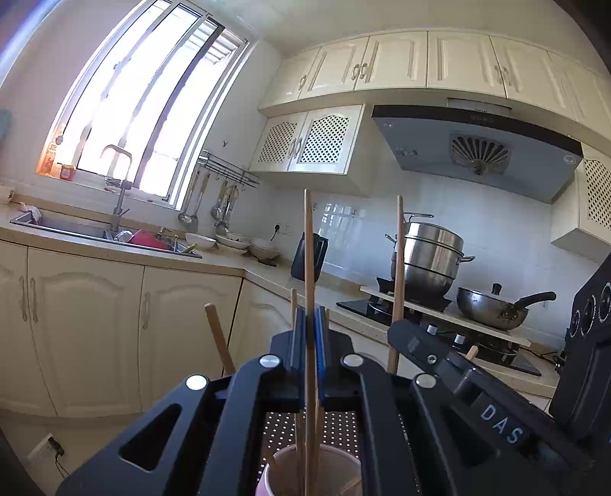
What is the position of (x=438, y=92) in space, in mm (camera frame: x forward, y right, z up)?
(721, 569, 708)

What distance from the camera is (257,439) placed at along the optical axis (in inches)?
1.82

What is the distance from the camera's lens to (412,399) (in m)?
0.060

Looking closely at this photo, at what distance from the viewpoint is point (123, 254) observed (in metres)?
0.535

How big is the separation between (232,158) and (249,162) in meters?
0.139

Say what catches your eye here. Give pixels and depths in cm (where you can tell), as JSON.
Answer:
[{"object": "wok", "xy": [492, 305], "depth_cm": 56.2}, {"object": "upright wooden chopstick", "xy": [307, 248]}, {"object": "pink cup", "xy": [328, 467]}, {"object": "steel steamer pot", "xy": [431, 255], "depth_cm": 74.9}, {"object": "sink", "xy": [76, 228]}]

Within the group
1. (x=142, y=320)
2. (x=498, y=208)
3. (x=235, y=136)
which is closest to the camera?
(x=142, y=320)

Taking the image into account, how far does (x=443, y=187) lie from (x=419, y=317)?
0.750 metres

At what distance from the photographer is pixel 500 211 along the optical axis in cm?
86.4

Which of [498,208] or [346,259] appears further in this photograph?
[346,259]

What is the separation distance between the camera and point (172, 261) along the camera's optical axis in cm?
67.6

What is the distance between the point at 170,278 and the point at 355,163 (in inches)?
37.96

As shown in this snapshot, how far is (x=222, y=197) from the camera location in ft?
4.540

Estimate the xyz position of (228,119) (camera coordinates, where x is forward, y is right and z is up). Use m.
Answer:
(1.256, -0.499, 0.860)

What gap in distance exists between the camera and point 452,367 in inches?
3.41

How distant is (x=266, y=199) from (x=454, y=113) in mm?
1336

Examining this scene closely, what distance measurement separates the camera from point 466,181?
0.986 m

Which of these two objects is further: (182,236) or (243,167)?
(243,167)
